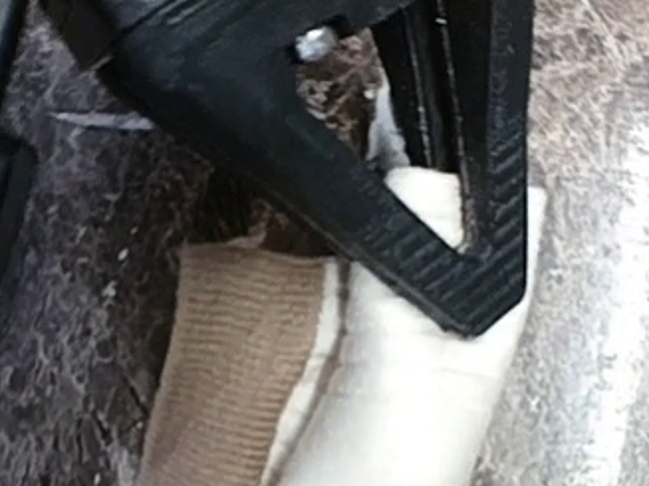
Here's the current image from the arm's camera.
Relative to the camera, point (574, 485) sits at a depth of 13.2 cm.
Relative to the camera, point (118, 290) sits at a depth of 15.4 cm.
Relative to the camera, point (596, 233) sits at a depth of 14.4 cm.
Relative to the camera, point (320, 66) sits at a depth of 16.1 cm.
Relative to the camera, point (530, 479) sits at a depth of 13.4 cm.
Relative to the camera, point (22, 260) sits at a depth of 15.8 cm.
